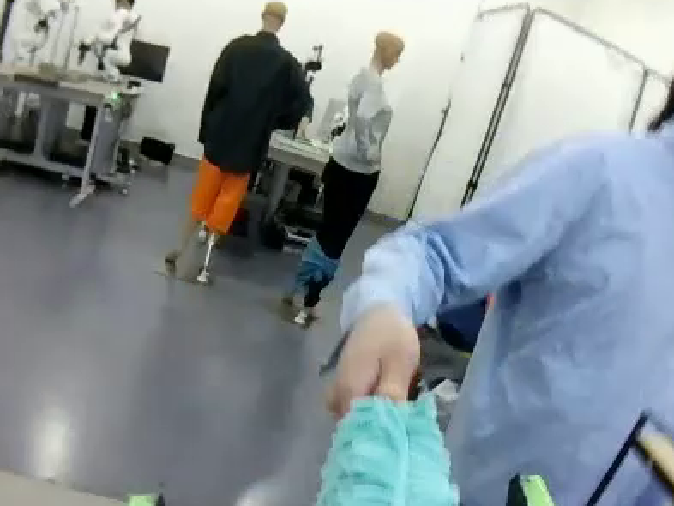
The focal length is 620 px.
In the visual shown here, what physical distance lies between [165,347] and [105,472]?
1.060 m

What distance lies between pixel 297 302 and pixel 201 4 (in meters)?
3.943

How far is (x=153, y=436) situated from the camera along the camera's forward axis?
230.5 cm

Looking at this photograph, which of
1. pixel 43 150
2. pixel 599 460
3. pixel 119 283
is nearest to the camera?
pixel 599 460

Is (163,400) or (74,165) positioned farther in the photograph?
(74,165)

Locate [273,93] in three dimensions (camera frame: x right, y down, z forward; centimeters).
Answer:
(-36.6, -95.4, 362.0)

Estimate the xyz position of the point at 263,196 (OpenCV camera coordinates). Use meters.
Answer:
(-0.610, -0.477, 5.165)

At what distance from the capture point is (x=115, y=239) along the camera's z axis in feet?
13.759

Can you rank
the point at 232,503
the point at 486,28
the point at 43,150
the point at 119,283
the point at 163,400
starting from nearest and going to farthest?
the point at 232,503
the point at 163,400
the point at 119,283
the point at 486,28
the point at 43,150

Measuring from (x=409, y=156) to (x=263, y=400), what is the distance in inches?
192.14

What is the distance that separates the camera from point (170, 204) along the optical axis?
542.4 cm

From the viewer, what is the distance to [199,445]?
2.364 metres

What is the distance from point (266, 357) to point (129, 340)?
750 millimetres

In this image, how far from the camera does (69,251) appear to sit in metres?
3.745

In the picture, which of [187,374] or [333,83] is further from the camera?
[333,83]

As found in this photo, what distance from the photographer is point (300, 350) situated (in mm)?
3496

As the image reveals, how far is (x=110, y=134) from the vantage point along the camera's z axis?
5126 millimetres

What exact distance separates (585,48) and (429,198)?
1.742 metres

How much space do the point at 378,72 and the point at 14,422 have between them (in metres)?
2.596

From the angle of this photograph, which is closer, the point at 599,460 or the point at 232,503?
the point at 599,460

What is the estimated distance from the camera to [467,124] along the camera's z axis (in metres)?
4.513

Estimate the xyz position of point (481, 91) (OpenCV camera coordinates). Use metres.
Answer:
(1.055, -1.183, 4.376)

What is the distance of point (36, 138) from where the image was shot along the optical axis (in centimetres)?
506.3
